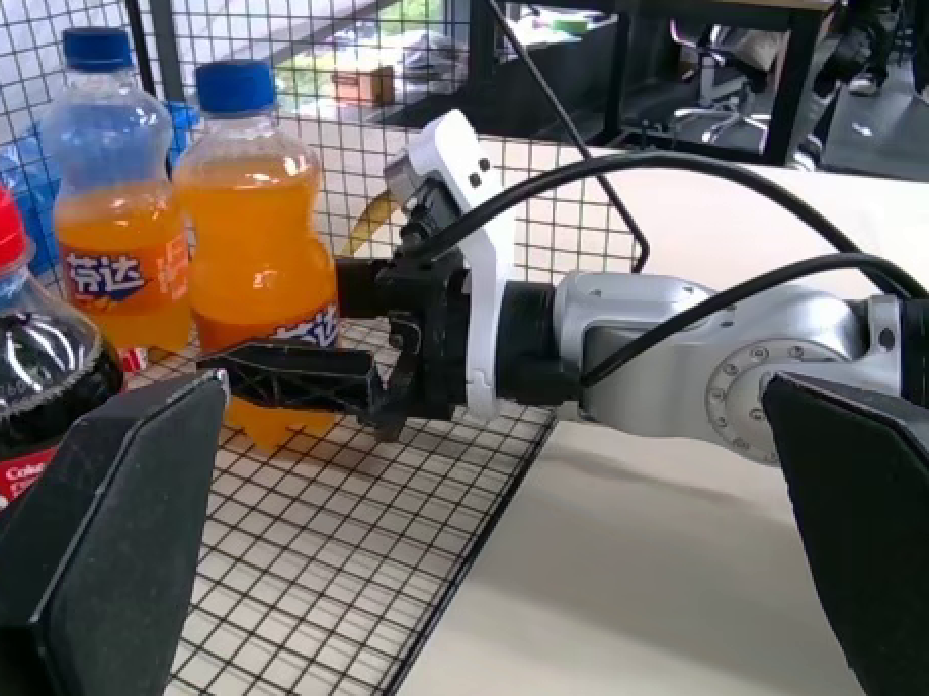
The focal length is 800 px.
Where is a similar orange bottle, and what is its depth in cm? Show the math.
Pixel: (114, 213)
Edge pixels: (92, 28), (134, 351)
Apparent size = sqrt((134 - 92)^2 + (351 - 28)^2) = 326 px
Real size: about 14.9 cm
Depth = focal length * real size / apparent size = 800 * 14.9 / 326 = 36.6 cm
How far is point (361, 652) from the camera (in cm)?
26.6
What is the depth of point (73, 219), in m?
0.37
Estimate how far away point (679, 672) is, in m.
0.26
